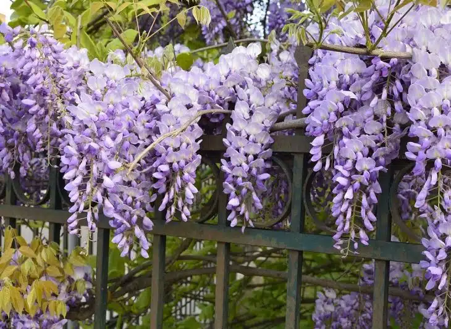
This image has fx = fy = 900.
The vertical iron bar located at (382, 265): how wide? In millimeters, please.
22 millimeters
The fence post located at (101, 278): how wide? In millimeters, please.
22 millimeters
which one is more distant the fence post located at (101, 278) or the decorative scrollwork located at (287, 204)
the fence post
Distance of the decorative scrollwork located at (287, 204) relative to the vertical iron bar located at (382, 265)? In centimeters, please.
18.2 centimeters
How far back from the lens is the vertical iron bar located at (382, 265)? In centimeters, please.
144.2 centimeters
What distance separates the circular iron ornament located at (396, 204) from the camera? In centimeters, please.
141.0 centimeters
